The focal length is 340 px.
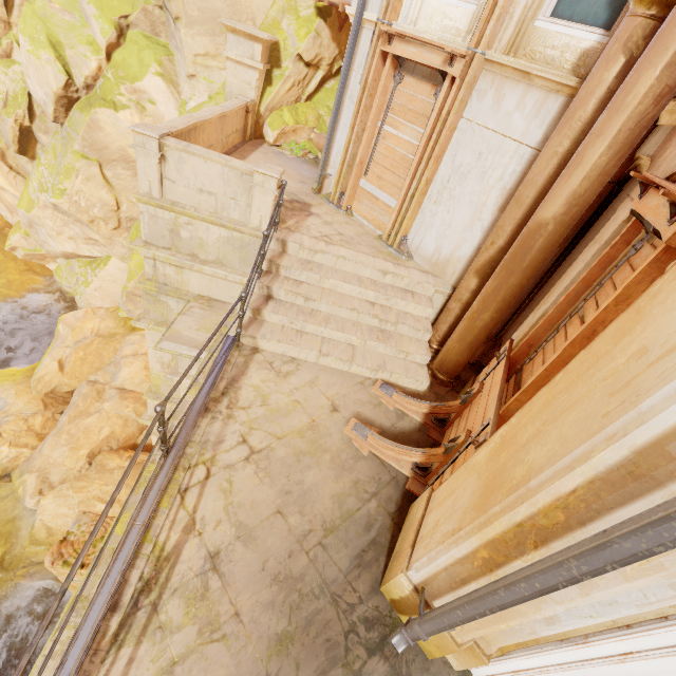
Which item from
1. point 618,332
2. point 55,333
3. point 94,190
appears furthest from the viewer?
point 55,333

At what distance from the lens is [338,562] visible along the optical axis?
12.3 ft

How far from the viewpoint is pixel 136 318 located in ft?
26.3

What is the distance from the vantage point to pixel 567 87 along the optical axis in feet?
16.2

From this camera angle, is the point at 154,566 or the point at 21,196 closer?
the point at 154,566

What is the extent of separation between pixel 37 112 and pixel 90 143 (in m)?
3.32

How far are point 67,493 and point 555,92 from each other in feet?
46.6

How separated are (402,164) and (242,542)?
24.2ft

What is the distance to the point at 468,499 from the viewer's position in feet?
9.57

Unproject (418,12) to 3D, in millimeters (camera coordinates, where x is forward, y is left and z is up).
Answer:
(6426, -1536, 6195)

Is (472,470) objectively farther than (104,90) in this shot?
No

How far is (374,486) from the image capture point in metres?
4.52

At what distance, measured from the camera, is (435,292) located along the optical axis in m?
7.12

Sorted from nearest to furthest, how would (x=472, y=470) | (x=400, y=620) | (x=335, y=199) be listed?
(x=472, y=470) → (x=400, y=620) → (x=335, y=199)

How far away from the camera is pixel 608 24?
190 inches

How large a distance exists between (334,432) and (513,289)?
3.44m

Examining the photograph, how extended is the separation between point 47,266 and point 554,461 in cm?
2139

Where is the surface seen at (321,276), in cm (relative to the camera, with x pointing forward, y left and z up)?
(639, 31, 117)

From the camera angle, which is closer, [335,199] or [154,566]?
[154,566]

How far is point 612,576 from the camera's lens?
1893 millimetres

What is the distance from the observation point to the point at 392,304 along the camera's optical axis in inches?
263

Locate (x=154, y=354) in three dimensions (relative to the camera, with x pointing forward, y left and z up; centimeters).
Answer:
(889, 482, -43)

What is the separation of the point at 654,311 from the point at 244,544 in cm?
404
